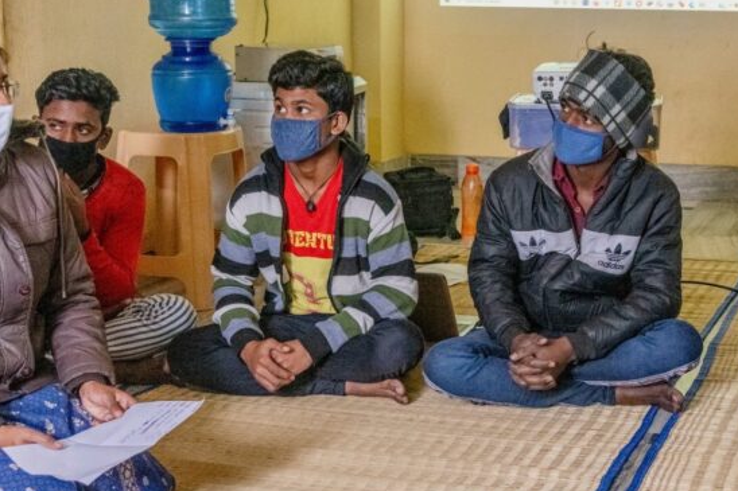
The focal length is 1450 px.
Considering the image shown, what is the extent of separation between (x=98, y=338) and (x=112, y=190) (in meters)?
0.85

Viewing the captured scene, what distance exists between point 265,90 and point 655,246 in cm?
194

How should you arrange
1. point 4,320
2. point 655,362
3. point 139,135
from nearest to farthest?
point 4,320 < point 655,362 < point 139,135

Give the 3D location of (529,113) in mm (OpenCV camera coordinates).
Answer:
(529, -434, 4732)

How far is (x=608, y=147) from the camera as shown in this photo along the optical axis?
3.11m

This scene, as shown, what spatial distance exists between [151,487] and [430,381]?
865 mm

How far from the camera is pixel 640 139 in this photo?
3139 millimetres

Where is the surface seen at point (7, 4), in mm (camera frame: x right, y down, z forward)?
(-962, -643, 3944)

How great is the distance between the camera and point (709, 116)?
5.95 metres

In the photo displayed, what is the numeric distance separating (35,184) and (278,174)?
0.78 metres

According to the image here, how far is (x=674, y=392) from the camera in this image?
3.11 m

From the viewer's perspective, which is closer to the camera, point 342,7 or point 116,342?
point 116,342

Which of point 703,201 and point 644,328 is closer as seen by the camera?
point 644,328

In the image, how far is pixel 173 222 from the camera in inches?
169

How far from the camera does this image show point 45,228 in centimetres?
264

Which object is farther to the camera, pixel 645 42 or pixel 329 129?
pixel 645 42

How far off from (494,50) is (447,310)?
110 inches

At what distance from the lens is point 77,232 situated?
3.04 meters

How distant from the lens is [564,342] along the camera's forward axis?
121 inches

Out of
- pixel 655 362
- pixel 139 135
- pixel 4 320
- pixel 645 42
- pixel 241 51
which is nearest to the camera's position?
pixel 4 320

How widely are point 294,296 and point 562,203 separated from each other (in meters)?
0.67

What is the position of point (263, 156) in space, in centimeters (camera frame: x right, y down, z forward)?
(-24, -20, 336)

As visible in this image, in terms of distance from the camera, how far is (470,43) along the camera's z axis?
20.5 ft
